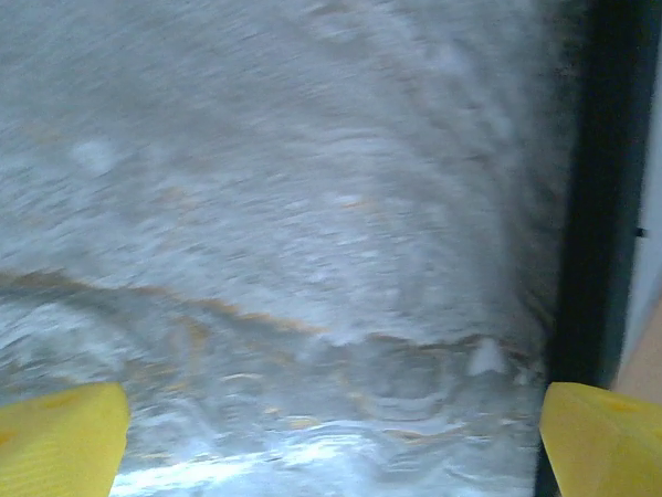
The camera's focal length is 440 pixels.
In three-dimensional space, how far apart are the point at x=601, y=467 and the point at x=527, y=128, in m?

0.160 m

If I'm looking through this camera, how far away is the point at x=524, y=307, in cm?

20.8 cm

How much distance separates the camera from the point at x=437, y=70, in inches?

6.8 in

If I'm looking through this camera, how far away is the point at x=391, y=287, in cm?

17.3 cm

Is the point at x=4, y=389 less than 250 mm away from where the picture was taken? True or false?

true

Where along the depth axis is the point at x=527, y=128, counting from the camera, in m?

0.197 m

